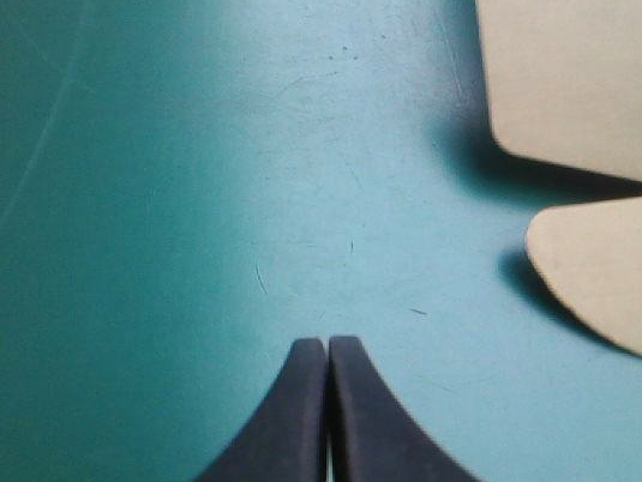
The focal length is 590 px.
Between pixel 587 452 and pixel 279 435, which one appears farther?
pixel 587 452

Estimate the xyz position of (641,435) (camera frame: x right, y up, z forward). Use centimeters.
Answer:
(15.6, -9.5, 29.4)

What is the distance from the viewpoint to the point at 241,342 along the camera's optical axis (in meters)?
0.293

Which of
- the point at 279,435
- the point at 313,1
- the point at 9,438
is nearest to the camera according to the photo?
the point at 279,435

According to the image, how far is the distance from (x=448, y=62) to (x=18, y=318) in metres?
0.289

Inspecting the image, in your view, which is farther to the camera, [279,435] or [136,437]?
[136,437]

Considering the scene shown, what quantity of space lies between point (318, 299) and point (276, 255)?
0.032 m

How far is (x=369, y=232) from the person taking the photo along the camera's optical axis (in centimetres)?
32.6

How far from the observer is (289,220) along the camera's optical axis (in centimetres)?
32.4

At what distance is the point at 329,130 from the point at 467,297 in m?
0.126

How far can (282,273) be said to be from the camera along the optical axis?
0.310 meters

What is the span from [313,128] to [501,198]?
11.7cm

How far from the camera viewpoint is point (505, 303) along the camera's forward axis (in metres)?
0.316

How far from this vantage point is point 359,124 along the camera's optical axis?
356mm

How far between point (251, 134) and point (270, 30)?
8.2cm

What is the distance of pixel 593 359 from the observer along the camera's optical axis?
308 millimetres

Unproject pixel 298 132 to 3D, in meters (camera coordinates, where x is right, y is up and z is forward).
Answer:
(-0.013, 0.064, 0.349)

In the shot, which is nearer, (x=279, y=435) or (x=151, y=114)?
(x=279, y=435)

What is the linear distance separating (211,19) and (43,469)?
273mm

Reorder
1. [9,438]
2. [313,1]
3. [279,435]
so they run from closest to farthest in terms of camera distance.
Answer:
[279,435] → [9,438] → [313,1]

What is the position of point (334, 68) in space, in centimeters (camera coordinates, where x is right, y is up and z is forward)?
(0.8, 10.9, 37.2)

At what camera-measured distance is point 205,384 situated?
0.928 feet

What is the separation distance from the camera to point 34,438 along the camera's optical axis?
26.6 centimetres
